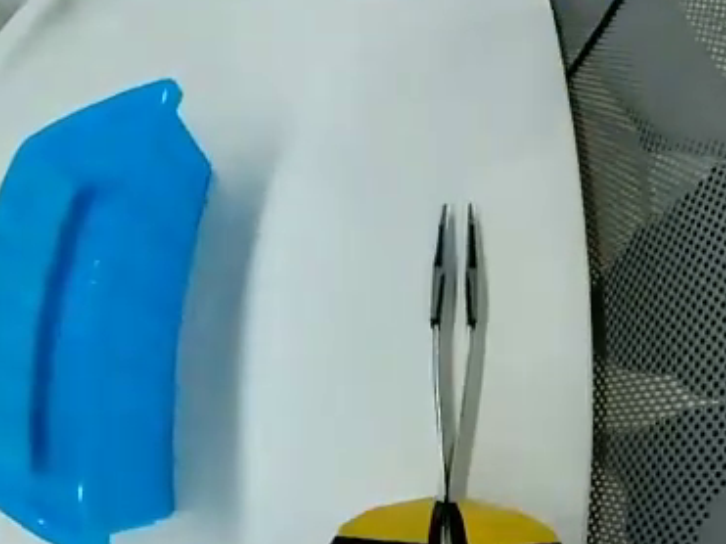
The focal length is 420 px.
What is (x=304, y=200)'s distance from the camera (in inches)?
6.71

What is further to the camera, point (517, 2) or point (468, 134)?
point (517, 2)

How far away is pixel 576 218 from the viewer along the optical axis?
5.80 inches

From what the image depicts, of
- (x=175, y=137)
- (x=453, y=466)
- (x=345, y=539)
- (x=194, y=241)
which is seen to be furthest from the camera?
(x=194, y=241)

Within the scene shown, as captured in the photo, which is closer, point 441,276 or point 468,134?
point 441,276

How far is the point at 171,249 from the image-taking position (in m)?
0.150

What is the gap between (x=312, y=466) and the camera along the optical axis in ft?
0.431

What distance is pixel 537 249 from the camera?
0.477 ft

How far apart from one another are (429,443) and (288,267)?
0.275 feet

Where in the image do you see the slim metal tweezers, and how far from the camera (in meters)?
[441, 304], 0.143 meters

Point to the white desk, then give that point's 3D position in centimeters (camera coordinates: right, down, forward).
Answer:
[329, 83], at (-2.1, -9.6, 19.6)

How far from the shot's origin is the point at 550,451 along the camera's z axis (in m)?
0.118

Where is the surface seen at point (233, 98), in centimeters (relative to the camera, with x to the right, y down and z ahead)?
(-7.4, -9.3, 20.5)

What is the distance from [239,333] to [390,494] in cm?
8.1

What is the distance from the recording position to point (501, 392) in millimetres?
129

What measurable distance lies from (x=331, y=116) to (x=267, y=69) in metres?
0.062

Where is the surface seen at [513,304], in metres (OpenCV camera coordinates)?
(0.053, 0.011, 0.139)

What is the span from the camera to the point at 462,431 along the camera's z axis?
0.127m
